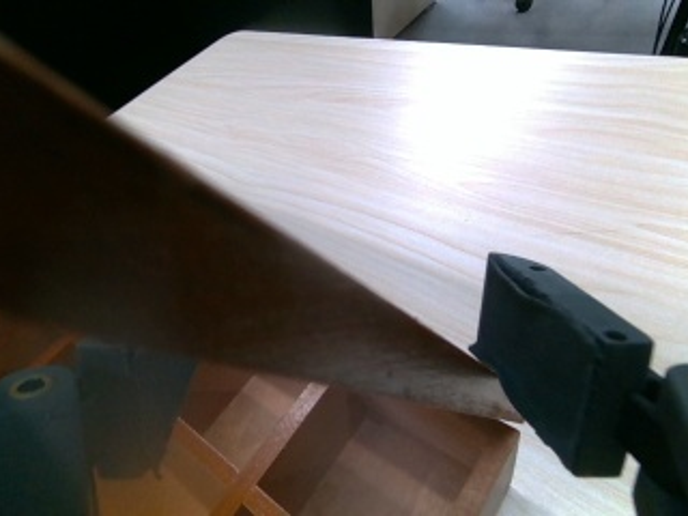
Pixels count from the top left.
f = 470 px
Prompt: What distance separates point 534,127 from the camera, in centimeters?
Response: about 33.9 centimeters

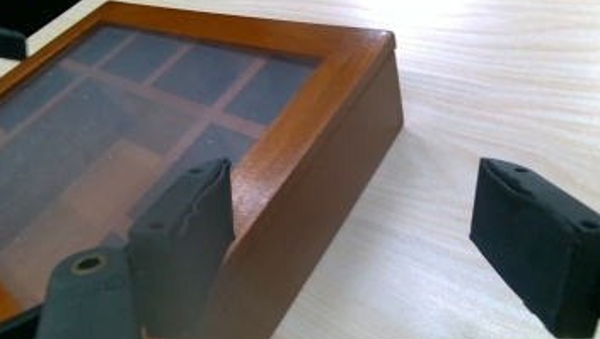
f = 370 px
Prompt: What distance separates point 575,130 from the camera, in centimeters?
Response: about 17.5 centimeters

